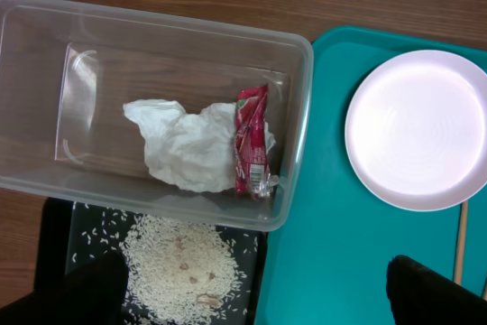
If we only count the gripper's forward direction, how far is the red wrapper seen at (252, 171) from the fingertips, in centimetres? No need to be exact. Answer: 22 centimetres.
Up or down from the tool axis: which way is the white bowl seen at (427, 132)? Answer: Shift down.
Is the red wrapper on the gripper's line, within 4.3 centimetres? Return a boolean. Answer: False
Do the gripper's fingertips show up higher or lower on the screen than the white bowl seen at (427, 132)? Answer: The gripper's fingertips are lower in the picture.
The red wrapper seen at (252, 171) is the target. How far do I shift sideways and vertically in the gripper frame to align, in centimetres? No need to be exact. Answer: Left by 1 centimetre, then down by 8 centimetres.
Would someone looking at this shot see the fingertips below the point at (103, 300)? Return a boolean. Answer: False.
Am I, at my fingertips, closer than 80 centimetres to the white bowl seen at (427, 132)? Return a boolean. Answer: True
